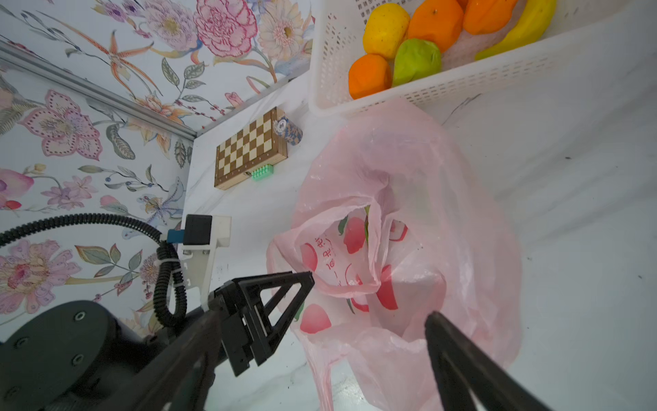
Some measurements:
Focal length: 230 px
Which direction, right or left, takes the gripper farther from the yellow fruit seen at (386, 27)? Left
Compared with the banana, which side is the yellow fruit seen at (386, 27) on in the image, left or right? Left
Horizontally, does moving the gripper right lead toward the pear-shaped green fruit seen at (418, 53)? Yes
